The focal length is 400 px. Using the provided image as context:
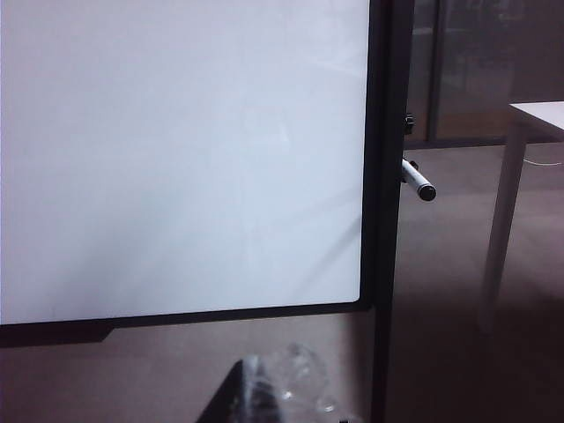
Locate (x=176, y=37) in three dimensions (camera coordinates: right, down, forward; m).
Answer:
(-0.103, -0.161, 0.375)

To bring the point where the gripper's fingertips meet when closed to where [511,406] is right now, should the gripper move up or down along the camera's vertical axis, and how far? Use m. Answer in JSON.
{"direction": "down", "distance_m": 0.523}

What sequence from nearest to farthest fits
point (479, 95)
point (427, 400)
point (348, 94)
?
point (348, 94)
point (427, 400)
point (479, 95)

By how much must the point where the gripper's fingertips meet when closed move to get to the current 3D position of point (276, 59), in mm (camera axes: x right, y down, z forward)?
(-2, -183, 294)

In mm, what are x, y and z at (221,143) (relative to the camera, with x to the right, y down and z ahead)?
(-68, -70, 418)

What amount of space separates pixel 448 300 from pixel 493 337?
20.8 centimetres

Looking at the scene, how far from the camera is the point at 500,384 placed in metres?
1.211

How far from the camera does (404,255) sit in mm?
1824

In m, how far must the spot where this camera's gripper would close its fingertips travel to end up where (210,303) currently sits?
0.416

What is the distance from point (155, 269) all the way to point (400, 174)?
0.299 m

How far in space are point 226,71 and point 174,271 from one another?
0.236m

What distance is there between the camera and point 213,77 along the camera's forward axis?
0.392m

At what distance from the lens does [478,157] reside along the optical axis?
287.1 cm

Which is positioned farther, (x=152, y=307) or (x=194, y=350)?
(x=194, y=350)

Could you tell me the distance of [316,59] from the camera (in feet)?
1.287

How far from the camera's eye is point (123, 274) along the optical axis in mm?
470

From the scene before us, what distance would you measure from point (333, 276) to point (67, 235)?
30.9 centimetres

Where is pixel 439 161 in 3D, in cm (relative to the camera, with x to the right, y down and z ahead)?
(107.6, -34.3, 284.1)

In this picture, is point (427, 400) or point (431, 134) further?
point (431, 134)

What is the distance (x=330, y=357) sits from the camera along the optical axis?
55.94 inches

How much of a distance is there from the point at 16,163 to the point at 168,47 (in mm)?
198

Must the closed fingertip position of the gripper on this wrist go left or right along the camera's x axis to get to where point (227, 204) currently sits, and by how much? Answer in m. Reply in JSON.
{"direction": "left", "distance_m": 0.057}

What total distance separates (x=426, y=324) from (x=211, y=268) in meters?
1.181

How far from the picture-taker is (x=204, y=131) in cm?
41.2

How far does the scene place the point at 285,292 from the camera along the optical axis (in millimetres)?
498

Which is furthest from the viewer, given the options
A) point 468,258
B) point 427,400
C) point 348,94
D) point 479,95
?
point 479,95

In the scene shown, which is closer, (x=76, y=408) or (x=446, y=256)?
(x=76, y=408)
